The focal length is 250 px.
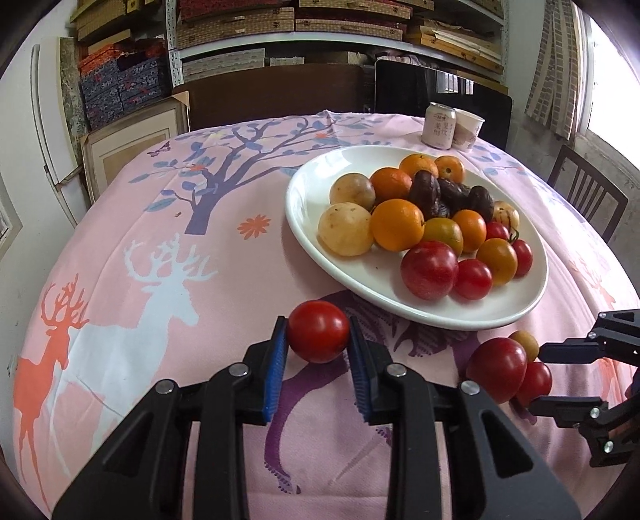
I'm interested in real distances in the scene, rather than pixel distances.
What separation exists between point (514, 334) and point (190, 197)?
1.155 ft

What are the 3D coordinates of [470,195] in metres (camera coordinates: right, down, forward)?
(0.150, -0.066, 0.199)

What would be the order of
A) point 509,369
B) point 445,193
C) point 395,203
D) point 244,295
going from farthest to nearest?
point 445,193
point 244,295
point 395,203
point 509,369

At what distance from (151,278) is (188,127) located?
102.8cm

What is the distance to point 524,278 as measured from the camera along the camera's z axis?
16.0 cm

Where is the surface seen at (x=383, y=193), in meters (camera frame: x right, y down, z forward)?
(0.059, -0.062, 0.205)

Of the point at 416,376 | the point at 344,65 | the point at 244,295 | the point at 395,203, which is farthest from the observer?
the point at 344,65

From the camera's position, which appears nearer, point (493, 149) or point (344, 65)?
point (493, 149)

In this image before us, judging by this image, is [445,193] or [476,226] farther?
[445,193]

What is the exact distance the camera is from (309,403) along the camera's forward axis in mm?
121

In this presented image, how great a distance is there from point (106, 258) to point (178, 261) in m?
0.099

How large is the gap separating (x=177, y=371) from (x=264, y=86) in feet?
3.802

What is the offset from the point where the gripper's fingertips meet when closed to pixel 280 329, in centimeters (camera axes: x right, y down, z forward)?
(-1.6, -0.5, -2.4)

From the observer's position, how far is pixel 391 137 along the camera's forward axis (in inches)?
16.74

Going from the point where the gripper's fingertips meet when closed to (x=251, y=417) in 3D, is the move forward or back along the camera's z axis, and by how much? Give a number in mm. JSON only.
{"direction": "back", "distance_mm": 66}

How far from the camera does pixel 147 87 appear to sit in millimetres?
761

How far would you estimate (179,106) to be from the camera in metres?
0.801

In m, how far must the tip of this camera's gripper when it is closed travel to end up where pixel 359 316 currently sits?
0.039

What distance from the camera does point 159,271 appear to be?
0.596 feet

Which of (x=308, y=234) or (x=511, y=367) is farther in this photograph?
(x=308, y=234)

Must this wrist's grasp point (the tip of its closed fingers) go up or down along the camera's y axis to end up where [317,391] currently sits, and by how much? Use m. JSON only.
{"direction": "down", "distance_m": 0.037}

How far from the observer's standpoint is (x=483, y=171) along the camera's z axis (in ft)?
1.130

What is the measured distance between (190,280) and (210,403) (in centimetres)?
13.9

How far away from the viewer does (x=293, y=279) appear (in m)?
0.181

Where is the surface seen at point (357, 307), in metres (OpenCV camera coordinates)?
(0.027, 0.029, 0.162)

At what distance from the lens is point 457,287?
0.152 meters

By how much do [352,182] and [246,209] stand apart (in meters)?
0.115
